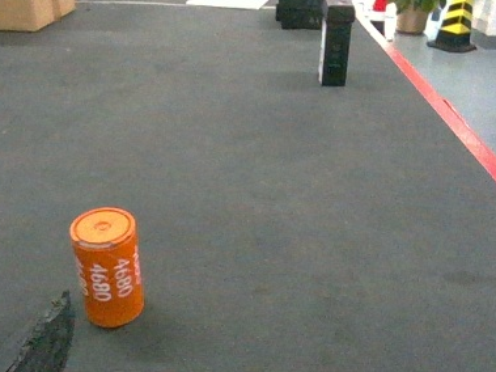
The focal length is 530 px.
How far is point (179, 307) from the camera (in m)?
0.420
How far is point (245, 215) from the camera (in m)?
0.539
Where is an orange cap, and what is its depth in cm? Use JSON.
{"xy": [106, 265], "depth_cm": 36.5}
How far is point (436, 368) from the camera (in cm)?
37.2
